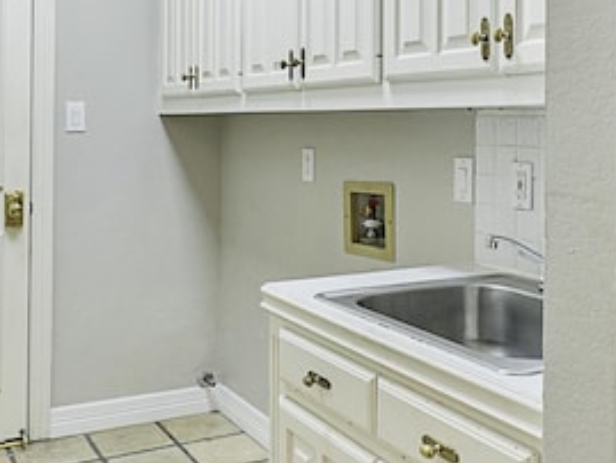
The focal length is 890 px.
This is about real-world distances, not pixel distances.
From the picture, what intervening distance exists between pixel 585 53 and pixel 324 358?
906 mm

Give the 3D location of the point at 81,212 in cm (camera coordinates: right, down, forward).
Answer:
(-86, -8, 337)

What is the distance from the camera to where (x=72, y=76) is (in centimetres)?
327

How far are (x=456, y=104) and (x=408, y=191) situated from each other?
0.78 meters

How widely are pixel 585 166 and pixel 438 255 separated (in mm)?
1420

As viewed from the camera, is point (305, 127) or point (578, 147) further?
point (305, 127)

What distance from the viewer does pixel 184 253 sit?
11.9ft

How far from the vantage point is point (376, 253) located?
2.69m

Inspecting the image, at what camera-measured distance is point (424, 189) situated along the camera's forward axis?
246 centimetres

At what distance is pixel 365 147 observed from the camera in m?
2.70

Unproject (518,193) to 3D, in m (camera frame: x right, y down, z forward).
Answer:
(0.50, -0.09, 2.11)

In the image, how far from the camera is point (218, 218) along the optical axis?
3.66 metres

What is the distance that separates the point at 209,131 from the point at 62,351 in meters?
1.01

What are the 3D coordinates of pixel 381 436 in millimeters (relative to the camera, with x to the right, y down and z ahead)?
(125, 344, 1580)

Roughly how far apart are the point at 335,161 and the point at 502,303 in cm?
96

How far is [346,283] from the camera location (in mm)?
2004

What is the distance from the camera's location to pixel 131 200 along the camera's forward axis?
3468mm

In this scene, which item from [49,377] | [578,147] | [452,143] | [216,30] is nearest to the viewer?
[578,147]

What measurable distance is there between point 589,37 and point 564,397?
0.42 m

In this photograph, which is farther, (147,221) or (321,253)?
(147,221)

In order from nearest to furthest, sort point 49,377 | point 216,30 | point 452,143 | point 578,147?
point 578,147, point 452,143, point 216,30, point 49,377

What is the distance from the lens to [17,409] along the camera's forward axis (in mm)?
3336

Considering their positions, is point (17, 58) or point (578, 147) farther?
point (17, 58)
